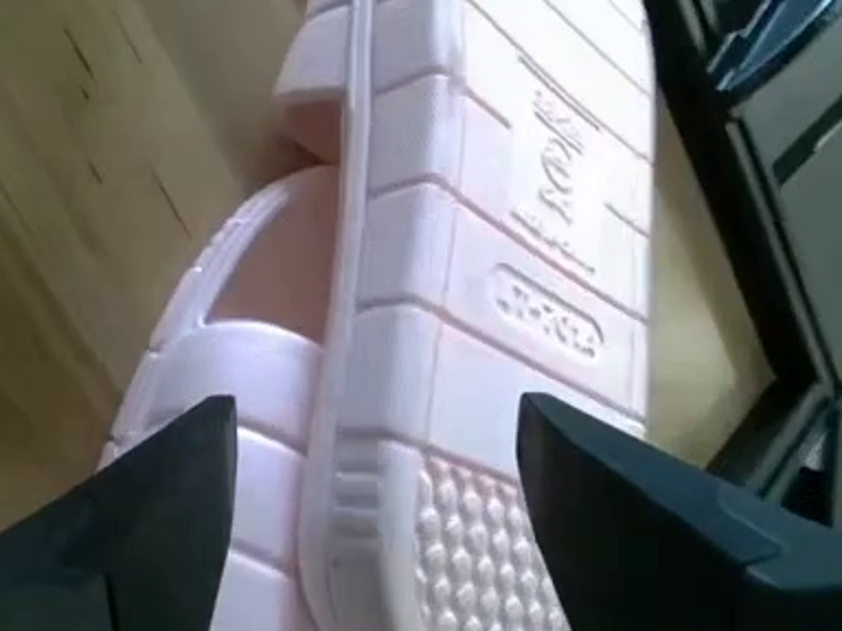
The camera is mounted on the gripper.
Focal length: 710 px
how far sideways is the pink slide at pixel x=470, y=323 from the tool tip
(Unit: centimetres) 1.9 cm to the right
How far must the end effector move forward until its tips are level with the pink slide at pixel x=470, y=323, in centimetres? 3.5 cm
